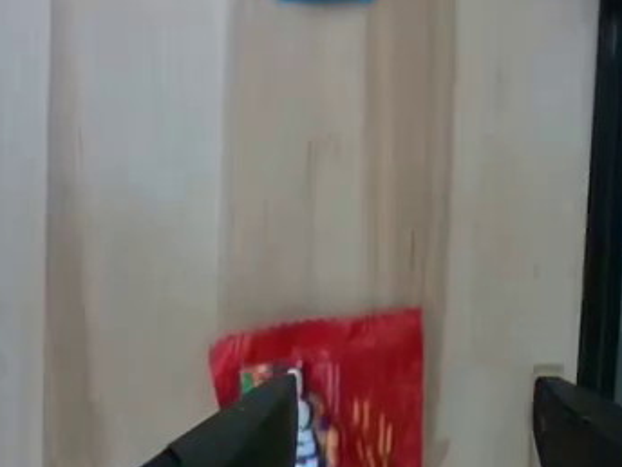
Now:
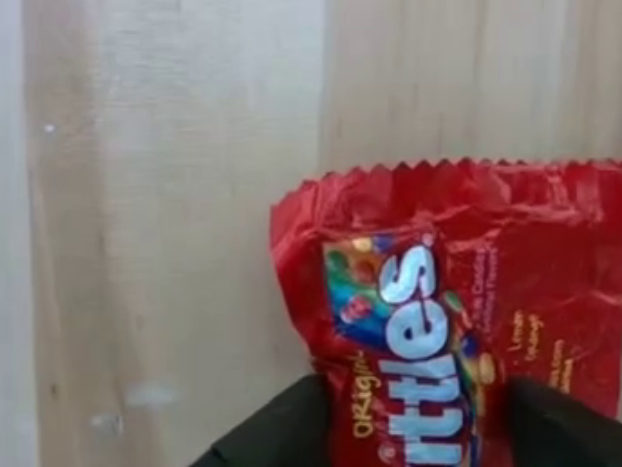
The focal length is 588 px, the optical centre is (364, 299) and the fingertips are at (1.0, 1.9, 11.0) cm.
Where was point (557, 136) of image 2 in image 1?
[358, 302]
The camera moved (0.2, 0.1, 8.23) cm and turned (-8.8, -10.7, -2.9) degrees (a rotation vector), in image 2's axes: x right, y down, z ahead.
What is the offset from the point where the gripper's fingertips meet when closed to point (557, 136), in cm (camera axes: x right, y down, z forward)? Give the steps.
Same point in image 1: (358, 302)
Lens distortion: small
Without the rotation = (358, 302) rotated by (8.8, 10.7, 2.9) degrees = (472, 213)
Shift in x = 472 - 557 = -85 px
Pixels from centre = 472 - 364 = 108 px
Depth = (focal length * move right - pixels from centre * move ahead) / shift = (588 * 0.2 - 108 * 8.23) / (-85) = (117.6 - 888.84) / (-85) = -771.24 / (-85) = 9.1 cm
Right of the camera = (x - centre x) * depth / focal length = (557 - 364) * 9.1 / 588 = 3.0 cm
Down from the camera = (y - centre y) * depth / focal length = (136 - 299) * 9.1 / 588 = -2.5 cm
Offset = (right, down, depth) - fingertips = (3.0, -2.5, 9.1) - (1.0, 1.9, 11.0) = (2.0, -4.4, -1.9) cm
If I closed now, would that point be between the fingertips? no
